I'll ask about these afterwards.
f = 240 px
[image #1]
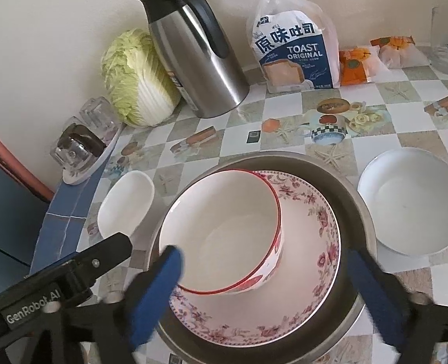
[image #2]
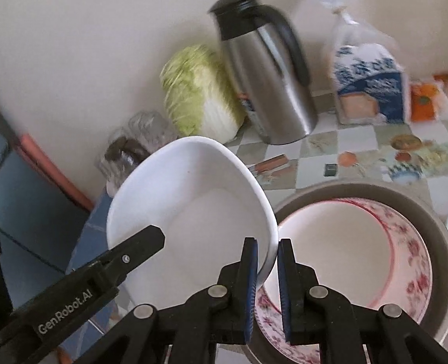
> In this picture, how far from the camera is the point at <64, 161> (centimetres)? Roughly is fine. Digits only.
121
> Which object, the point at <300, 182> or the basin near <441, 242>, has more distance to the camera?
point at <300, 182>
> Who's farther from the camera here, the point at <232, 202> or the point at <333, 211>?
point at <333, 211>
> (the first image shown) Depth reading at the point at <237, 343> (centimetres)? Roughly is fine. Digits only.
16
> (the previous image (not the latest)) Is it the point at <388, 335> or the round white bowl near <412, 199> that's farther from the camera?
round white bowl near <412, 199>
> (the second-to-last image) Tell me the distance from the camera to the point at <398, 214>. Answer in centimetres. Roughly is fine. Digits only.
20
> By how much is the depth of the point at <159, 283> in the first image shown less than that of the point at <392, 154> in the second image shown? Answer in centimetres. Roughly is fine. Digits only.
21
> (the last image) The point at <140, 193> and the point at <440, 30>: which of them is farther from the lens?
point at <440, 30>
